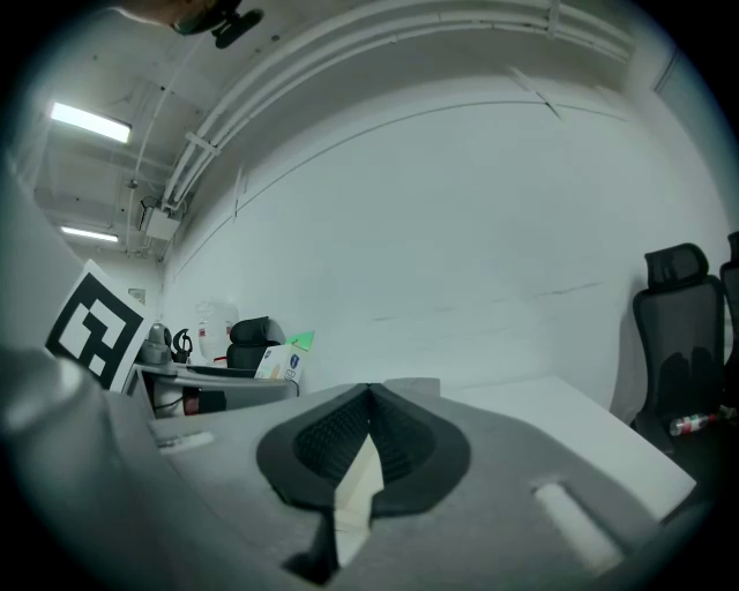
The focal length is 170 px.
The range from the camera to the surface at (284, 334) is 36.3 inches.
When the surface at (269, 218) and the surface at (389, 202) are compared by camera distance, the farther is the surface at (269, 218).
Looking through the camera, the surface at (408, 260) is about 27.2 inches away.
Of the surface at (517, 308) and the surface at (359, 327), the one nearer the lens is the surface at (517, 308).
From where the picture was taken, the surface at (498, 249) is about 22.2 inches away.
